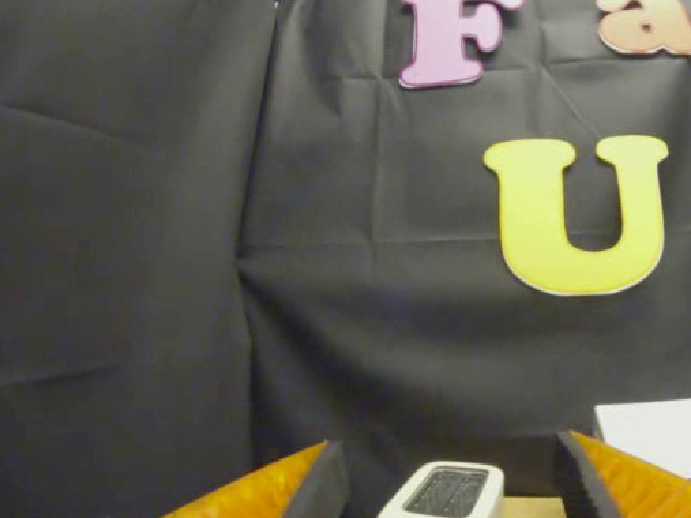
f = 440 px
How far from the camera would you say the point at (143, 296) is?
A: 17.2 inches B: 26.1 inches C: 59.9 inches D: 39.5 inches
-> B
I need to know which is nearer the camera, the point at (307, 25) or the point at (440, 293).
A: the point at (440, 293) B: the point at (307, 25)
-> A
At what distance from the camera does the point at (513, 263) appear?
A: 28.3 inches B: 16.2 inches
-> A
In three-dimensional space, how far apart are the point at (440, 293) and the point at (143, 296)?
A: 4.5 inches B: 2.1 inches C: 9.5 inches D: 20.1 inches
-> D
The point at (267, 368) is less than 18 inches from camera, true?
A: Yes B: No
-> B
How much is the distance from the point at (273, 398) to the point at (307, 25)?
A: 39.6 inches B: 23.7 inches
-> A
Between the point at (513, 263) and the point at (267, 368), what's the distance?
A: 21.5 inches B: 31.8 inches
-> A
